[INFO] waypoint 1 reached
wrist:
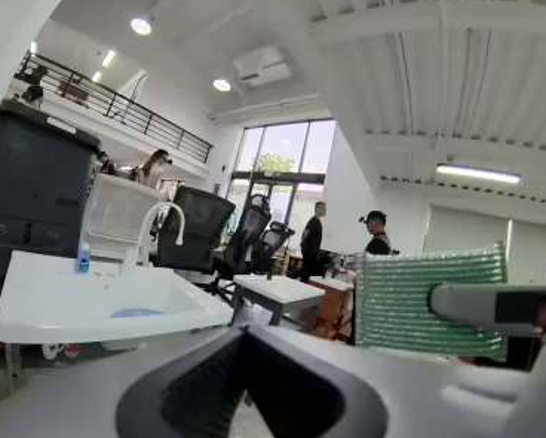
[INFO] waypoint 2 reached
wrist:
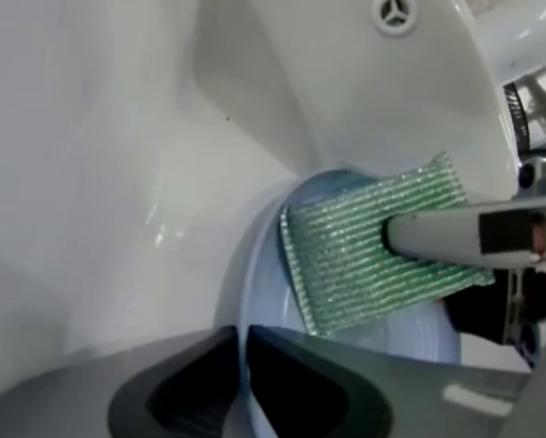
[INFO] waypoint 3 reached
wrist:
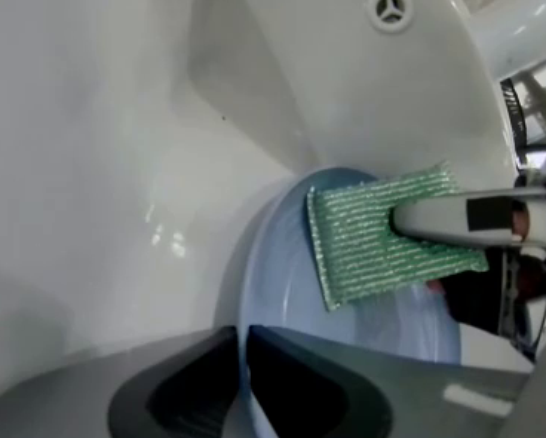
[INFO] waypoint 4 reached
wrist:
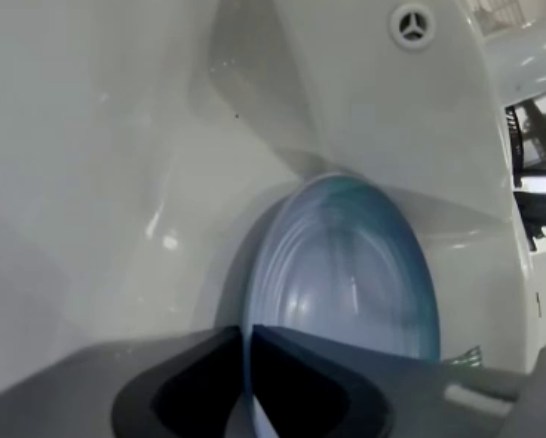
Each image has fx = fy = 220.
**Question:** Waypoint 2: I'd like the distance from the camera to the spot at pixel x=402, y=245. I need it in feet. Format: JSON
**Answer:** {"value_ft": 0.4}

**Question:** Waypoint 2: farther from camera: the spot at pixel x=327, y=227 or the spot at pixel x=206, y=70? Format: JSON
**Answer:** {"value": "spot at pixel x=327, y=227"}

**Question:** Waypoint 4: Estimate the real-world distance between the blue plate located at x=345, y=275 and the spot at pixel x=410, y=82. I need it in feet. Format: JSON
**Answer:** {"value_ft": 0.5}

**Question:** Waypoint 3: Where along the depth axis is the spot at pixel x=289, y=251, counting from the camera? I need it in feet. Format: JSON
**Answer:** {"value_ft": 0.5}

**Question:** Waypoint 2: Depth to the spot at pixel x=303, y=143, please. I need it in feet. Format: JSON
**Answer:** {"value_ft": 0.5}

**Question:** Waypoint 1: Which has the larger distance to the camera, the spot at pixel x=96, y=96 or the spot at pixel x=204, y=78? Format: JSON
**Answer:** {"value": "spot at pixel x=204, y=78"}

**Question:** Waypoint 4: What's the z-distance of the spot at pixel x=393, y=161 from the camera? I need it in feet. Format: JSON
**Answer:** {"value_ft": 0.6}

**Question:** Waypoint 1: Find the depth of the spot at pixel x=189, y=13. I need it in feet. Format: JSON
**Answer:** {"value_ft": 12.0}

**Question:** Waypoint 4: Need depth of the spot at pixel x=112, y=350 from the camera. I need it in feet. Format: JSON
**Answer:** {"value_ft": 0.2}

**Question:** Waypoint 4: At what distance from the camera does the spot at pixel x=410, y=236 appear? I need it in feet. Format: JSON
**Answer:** {"value_ft": 0.7}

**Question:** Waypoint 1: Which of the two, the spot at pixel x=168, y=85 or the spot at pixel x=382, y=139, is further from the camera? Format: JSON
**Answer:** {"value": "spot at pixel x=168, y=85"}

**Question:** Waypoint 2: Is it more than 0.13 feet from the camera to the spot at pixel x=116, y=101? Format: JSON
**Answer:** {"value": true}

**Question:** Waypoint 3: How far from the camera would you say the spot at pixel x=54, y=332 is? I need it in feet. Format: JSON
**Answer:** {"value_ft": 0.2}

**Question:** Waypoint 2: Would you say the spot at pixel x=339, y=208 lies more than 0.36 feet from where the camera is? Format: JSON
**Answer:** {"value": true}

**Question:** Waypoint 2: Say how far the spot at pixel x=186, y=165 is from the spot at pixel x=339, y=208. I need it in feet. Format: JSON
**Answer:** {"value_ft": 0.3}

